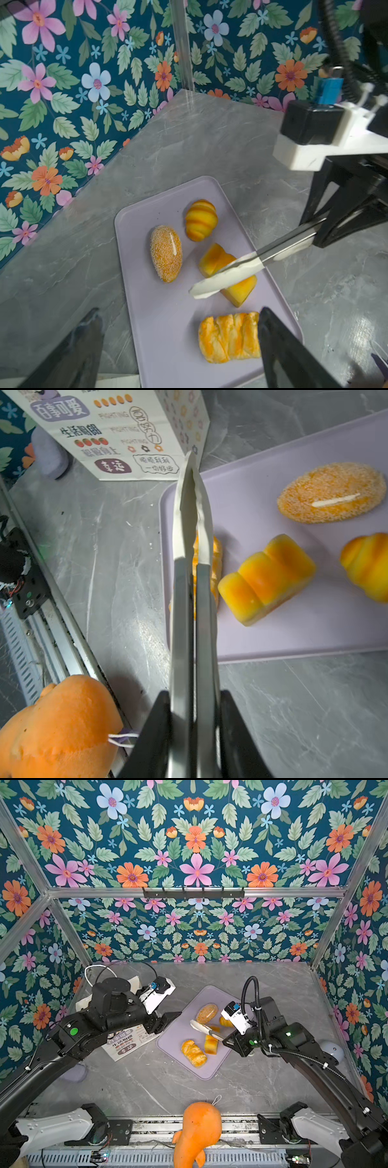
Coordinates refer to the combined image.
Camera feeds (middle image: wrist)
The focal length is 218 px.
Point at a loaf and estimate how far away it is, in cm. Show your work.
Location: (266, 580)
Endpoints: (229, 608), (304, 551)
Size in the image = sqrt((304 - 229)^2 + (608 - 551)^2) = 94 px
Physical size ≈ 8.9 cm
Depth = focal length * physical size / size in the image = 218 * 8.9 / 94 = 20.6 cm
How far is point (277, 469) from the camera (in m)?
0.317
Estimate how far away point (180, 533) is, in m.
0.116
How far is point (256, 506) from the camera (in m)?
0.313
